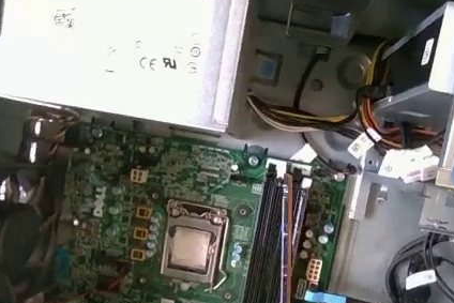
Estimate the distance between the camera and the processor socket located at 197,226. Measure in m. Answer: I'd estimate 0.358 m.
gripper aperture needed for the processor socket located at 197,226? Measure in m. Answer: Roughly 0.049 m.
